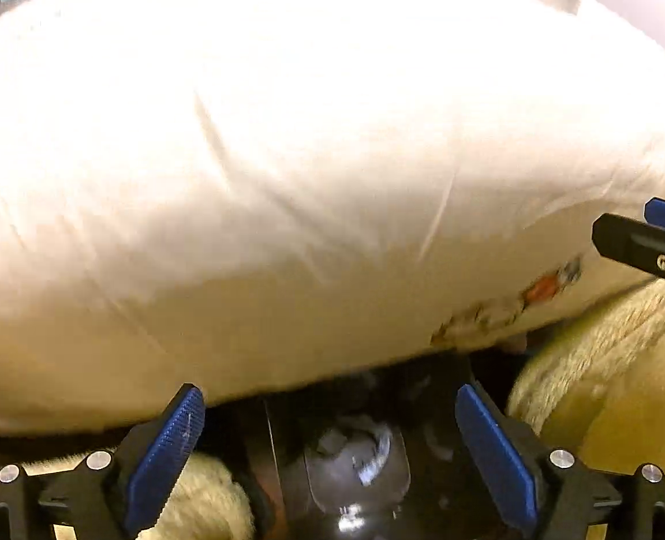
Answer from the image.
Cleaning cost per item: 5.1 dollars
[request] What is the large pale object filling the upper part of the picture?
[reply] A cream pillow or cushion
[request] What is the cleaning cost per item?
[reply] 5.1 dollars
[request] What is the true 3D distance from the surface at column 193, row 369 to the big cream pillow at column 275, row 179? (in mm) Use a full sentence.
[reply] distance from the surface at column 193, row 369 to the big cream pillow at column 275, row 179 is roughly 129 millimetres
[request] In terms of depth, which comes first from the camera: the surface at column 556, row 414 or the surface at column 610, row 357? Use a full sentence.
[reply] Between the surface at column 610, row 357 and the surface at column 556, row 414, the nearer to the camera turns out to be the surface at column 610, row 357.
[request] Which of the surface at column 568, row 485 and the big cream pillow at column 275, row 179 is the camera farther from? Use a full sentence.
[reply] Between the surface at column 568, row 485 and the big cream pillow at column 275, row 179, the greater distance from the camera belongs to the big cream pillow at column 275, row 179.
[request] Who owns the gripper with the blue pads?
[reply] Can't tell from the photo
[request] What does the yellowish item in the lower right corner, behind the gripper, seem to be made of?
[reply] Soft, fleecy fabric
